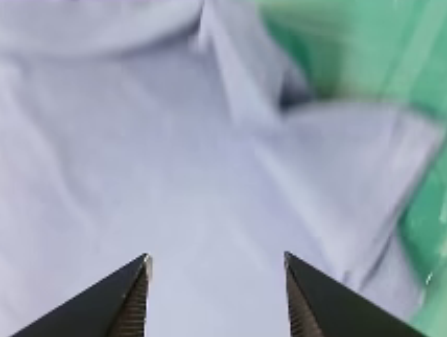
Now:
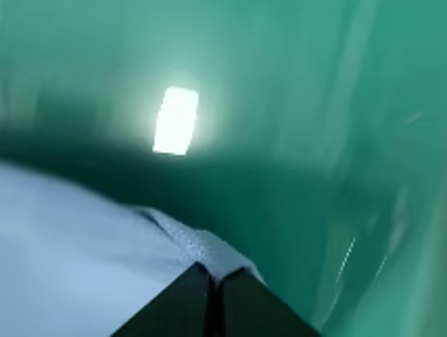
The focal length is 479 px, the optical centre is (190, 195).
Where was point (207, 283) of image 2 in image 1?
on the gripper
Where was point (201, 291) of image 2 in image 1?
on the gripper
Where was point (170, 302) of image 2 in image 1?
on the gripper
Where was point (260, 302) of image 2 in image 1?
on the gripper
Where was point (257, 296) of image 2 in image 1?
on the gripper
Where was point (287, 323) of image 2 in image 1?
on the gripper
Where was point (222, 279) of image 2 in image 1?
on the gripper
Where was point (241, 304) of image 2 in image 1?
on the gripper
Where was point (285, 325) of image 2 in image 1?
on the gripper
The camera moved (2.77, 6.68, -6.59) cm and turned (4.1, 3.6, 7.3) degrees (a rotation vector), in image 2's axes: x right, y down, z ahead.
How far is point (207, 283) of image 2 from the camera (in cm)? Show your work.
In image 1: it moves with the camera, so can't triangulate
Estimated depth ≈ 13.7 cm
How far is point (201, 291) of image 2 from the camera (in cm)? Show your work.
In image 1: it moves with the camera, so can't triangulate
Estimated depth ≈ 13.1 cm
